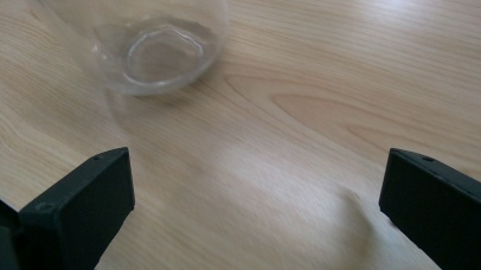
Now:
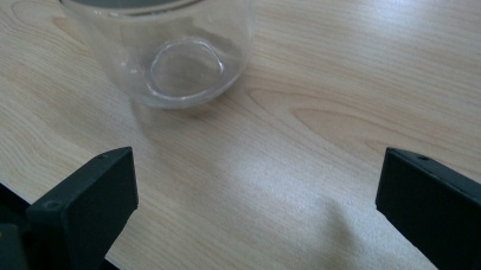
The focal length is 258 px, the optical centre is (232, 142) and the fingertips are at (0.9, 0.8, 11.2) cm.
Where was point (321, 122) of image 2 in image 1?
[301, 108]
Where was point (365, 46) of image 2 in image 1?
[350, 31]
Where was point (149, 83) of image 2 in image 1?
[125, 71]
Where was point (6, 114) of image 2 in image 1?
out of view
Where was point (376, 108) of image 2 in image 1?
[358, 92]
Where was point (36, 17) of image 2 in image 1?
[13, 8]
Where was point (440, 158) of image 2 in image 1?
[425, 142]
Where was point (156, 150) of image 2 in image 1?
[129, 140]
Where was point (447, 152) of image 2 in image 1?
[433, 136]
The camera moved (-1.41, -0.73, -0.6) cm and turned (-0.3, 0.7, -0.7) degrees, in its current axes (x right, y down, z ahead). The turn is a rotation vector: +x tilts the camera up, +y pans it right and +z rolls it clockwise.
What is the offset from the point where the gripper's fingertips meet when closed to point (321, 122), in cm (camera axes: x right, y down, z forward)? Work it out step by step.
In image 1: (301, 108)
Lens distortion: small
With the camera's turn undone = (301, 108) rotated by (0.3, -0.7, 0.7) degrees = (298, 108)
Shift in x = 298 - 321 = -23 px
Pixels from centre = 298 - 232 = 66 px
Depth = (focal length * move right - pixels from centre * move ahead) / shift = (258 * (-1.41) - 66 * (-0.6)) / (-23) = (-363.78 - (-39.6)) / (-23) = -324.18 / (-23) = 14.1 cm
Right of the camera = (x - centre x) * depth / focal length = (321 - 232) * 14.1 / 258 = 4.9 cm
Down from the camera = (y - centre y) * depth / focal length = (122 - 142) * 14.1 / 258 = -1.1 cm
Offset = (right, down, depth) - fingertips = (4.9, -1.1, 14.1) - (0.9, 0.8, 11.2) = (4.0, -1.9, 2.9) cm
Would closing now pinch that exact spot? no
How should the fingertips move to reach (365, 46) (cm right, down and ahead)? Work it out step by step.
In image 1: (350, 31)
Lens distortion: small
With the camera's turn undone = (350, 31) rotated by (0.3, -0.7, 0.7) degrees = (348, 31)
Shift in x = 348 - 365 = -17 px
Pixels from centre = 348 - 232 = 116 px
Depth = (focal length * move right - pixels from centre * move ahead) / shift = (258 * (-1.41) - 116 * (-0.6)) / (-17) = (-363.78 - (-69.6)) / (-17) = -294.18 / (-17) = 17.3 cm
Right of the camera = (x - centre x) * depth / focal length = (365 - 232) * 17.3 / 258 = 8.9 cm
Down from the camera = (y - centre y) * depth / focal length = (46 - 142) * 17.3 / 258 = -6.4 cm
Offset = (right, down, depth) - fingertips = (8.9, -6.4, 17.3) - (0.9, 0.8, 11.2) = (8.0, -7.2, 6.1) cm
Would closing now pinch that exact spot? no
